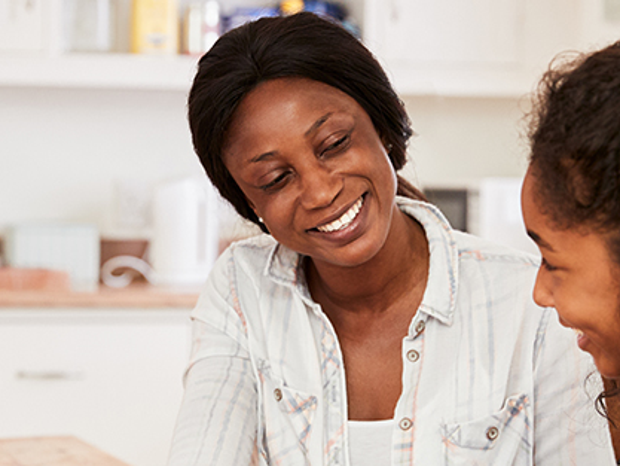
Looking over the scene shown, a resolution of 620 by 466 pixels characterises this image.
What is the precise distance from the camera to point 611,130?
74 cm

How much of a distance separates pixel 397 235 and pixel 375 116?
0.54 feet

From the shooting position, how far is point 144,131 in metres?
3.37

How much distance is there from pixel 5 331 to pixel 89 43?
0.93m

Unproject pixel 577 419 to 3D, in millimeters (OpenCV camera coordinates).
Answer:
(320, 222, 1212)

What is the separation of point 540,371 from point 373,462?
0.24 metres

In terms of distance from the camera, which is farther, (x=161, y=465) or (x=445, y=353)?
(x=161, y=465)

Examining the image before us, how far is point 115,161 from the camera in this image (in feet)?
11.0

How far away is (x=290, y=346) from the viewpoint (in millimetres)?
1344

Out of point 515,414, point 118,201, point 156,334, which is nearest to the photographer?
point 515,414

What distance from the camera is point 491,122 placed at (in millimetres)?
3575

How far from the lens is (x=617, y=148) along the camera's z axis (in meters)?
0.73

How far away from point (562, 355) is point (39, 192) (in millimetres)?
2379

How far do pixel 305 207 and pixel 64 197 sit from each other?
2.23 m

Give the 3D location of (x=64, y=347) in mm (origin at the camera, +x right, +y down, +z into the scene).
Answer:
(-651, 304, 2707)

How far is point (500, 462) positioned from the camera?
1248mm

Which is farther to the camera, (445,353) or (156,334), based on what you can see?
(156,334)

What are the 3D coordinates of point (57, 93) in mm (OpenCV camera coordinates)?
(-817, -452, 3297)

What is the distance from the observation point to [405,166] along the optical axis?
146 centimetres

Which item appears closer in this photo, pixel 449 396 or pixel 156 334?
pixel 449 396

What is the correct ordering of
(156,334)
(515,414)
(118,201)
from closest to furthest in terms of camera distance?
1. (515,414)
2. (156,334)
3. (118,201)

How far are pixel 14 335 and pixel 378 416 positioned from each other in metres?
1.62

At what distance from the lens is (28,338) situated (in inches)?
106
